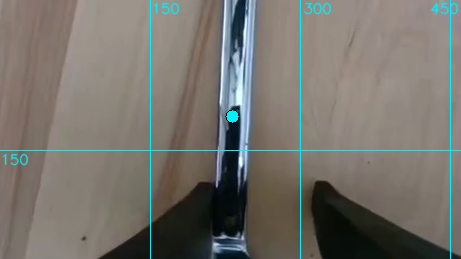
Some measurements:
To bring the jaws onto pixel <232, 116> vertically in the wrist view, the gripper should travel 3.1cm up.
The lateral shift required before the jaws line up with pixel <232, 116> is 1.0cm left.
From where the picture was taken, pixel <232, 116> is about 9.7cm away.
